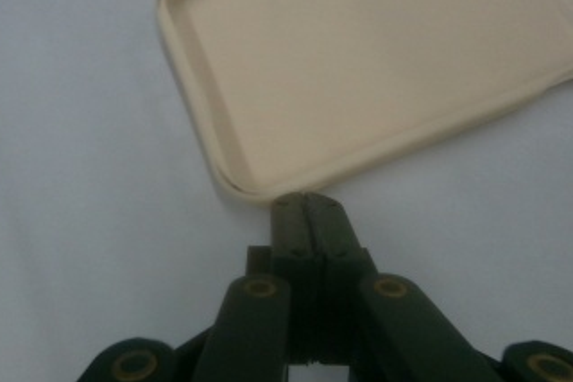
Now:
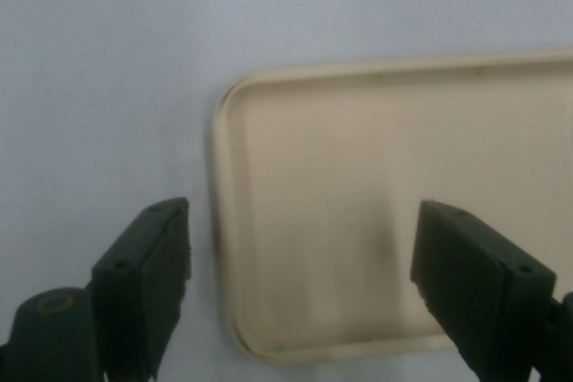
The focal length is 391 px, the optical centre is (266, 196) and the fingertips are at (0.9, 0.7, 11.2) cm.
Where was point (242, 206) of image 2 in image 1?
[208, 91]
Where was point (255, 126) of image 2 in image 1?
[200, 17]
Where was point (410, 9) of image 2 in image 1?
out of view
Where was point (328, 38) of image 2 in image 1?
out of view
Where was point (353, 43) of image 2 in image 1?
out of view
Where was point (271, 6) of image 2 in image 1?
out of view
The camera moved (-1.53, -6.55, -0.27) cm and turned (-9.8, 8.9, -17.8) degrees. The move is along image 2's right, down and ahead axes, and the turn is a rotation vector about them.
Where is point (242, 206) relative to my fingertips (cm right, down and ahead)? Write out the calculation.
Match in image 1: (208, 91)
Lens distortion: small
Without the rotation = (208, 91) rotated by (9.8, -8.9, 17.8) degrees = (189, -13)
Shift in y = -13 - 206 = -219 px
Pixels from centre = -13 - 196 = -209 px
Depth = (focal length * move down - pixels from centre * move ahead) / shift = (391 * (-6.55) - (-209) * (-0.27)) / (-219) = (-2561.05 - 56.43) / (-219) = -2617.48 / (-219) = 12.0 cm
Right of the camera = (x - centre x) * depth / focal length = (242 - 266) * 12.0 / 391 = -0.7 cm
Down from the camera = (y - centre y) * depth / focal length = (206 - 196) * 12.0 / 391 = 0.3 cm
Offset = (right, down, depth) - fingertips = (-0.7, 0.3, 12.0) - (0.9, 0.7, 11.2) = (-1.6, -0.4, 0.8) cm
Is that point where the fingertips would close? maybe
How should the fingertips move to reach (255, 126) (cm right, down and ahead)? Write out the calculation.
Match in image 1: (200, 17)
Lens distortion: small
Without the rotation = (200, 17) rotated by (9.8, -8.9, 17.8) degrees = (204, -102)
Shift in y = -102 - 126 = -228 px
Pixels from centre = -102 - 196 = -298 px
Depth = (focal length * move down - pixels from centre * move ahead) / shift = (391 * (-6.55) - (-298) * (-0.27)) / (-228) = (-2561.05 - 80.46) / (-228) = -2641.51 / (-228) = 11.6 cm
Right of the camera = (x - centre x) * depth / focal length = (255 - 266) * 11.6 / 391 = -0.3 cm
Down from the camera = (y - centre y) * depth / focal length = (126 - 196) * 11.6 / 391 = -2.1 cm
Offset = (right, down, depth) - fingertips = (-0.3, -2.1, 11.6) - (0.9, 0.7, 11.2) = (-1.2, -2.8, 0.4) cm
Is that point where the fingertips would close? no
